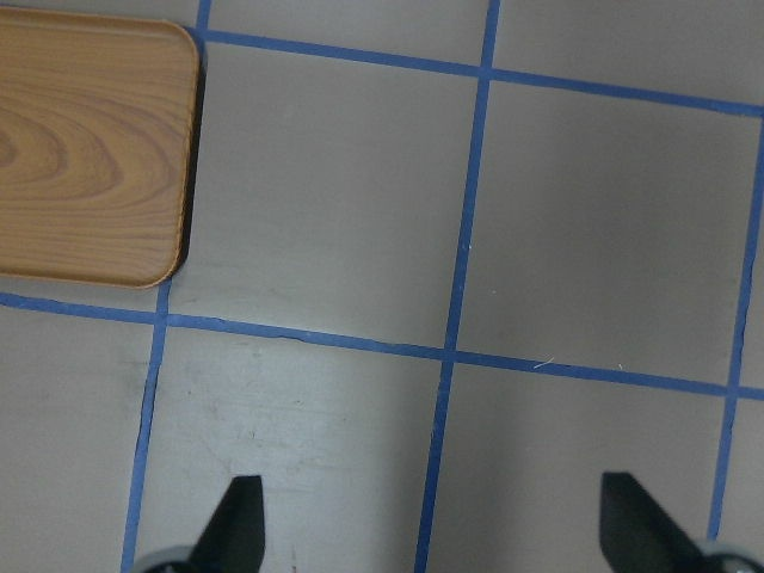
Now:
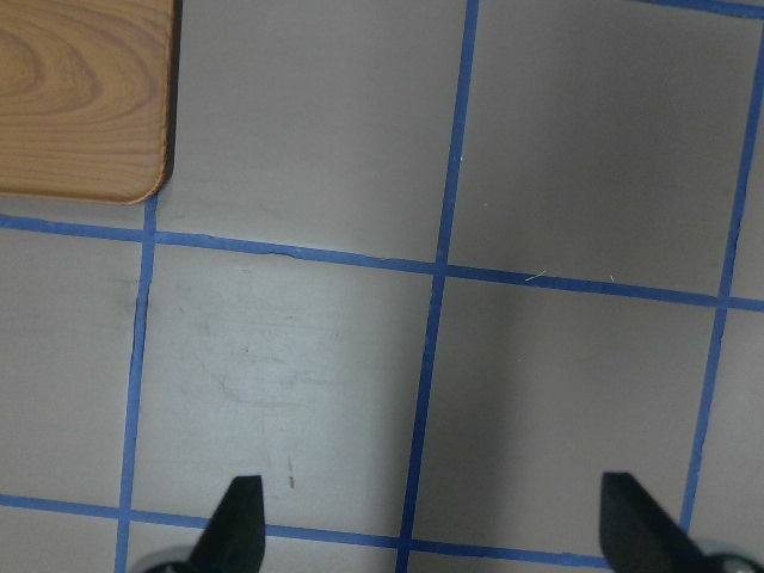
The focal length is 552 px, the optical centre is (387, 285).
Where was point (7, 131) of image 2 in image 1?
[28, 215]
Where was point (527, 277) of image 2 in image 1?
[535, 364]
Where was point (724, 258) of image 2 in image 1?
[731, 347]
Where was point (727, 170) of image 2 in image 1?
[732, 260]
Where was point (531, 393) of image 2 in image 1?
[541, 482]
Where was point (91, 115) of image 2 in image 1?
[110, 201]
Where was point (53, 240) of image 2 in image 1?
[66, 321]
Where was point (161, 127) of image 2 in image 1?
[178, 213]
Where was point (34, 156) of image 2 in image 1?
[52, 240]
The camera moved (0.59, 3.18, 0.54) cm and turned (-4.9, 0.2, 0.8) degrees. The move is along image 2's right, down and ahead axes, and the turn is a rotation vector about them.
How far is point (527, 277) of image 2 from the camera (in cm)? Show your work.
Same point in image 1: (535, 364)
Lens distortion: small
With the camera's turn undone = (535, 364) rotated by (4.9, -0.2, -0.8) degrees = (532, 314)
Parallax in y = 314 - 277 = 37 px
Pixels from centre = 314 - 285 = 29 px
Depth = (focal length · move down - pixels from centre · move ahead) / parallax = (552 · 3.18 - 29 · 0.54) / 37 = (1755.36 - 15.66) / 37 = 1739.7 / 37 = 47.0 cm
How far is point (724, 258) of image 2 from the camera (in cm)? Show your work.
Same point in image 1: (731, 347)
Lens distortion: small
With the camera's turn undone = (731, 347) rotated by (4.9, -0.2, -0.8) degrees = (727, 295)
Parallax in y = 295 - 258 = 37 px
Pixels from centre = 295 - 285 = 10 px
Depth = (focal length · move down - pixels from centre · move ahead) / parallax = (552 · 3.18 - 10 · 0.54) / 37 = (1755.36 - 5.4) / 37 = 1749.96 / 37 = 47.3 cm
